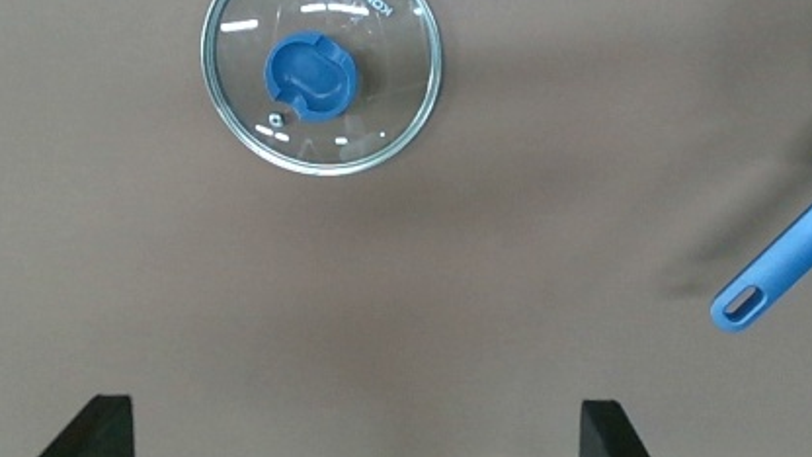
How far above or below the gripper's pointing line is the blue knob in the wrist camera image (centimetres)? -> Moving 6.7 centimeters up aligns it.
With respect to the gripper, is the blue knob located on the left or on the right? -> left
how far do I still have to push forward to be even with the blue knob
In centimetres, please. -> Around 34.5 centimeters to go.
